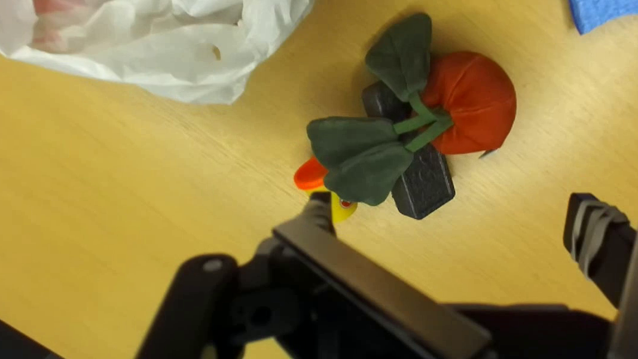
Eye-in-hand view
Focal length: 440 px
Which lies at the greater depth: the dark block seen at (423, 190) or the red plush vegetable seen at (470, 87)?
The dark block.
Is the width of the red plush vegetable seen at (470, 87) above 10 centimeters?
No.
Say how far the dark block seen at (423, 190) is from the red plush vegetable seen at (470, 87). (in centimeters)
10.8 centimeters.
